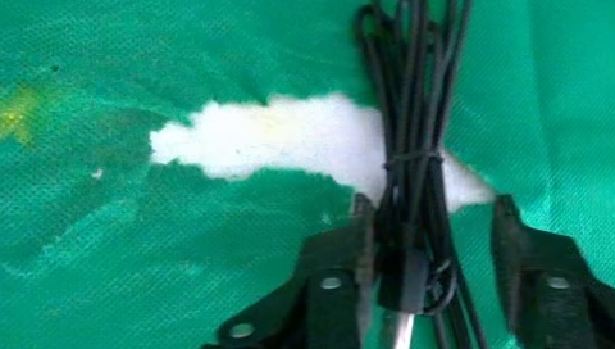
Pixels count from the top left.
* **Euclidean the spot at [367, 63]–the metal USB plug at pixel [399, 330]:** 120 millimeters
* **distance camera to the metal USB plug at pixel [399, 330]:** 232 millimeters
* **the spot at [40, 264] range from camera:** 237 millimeters
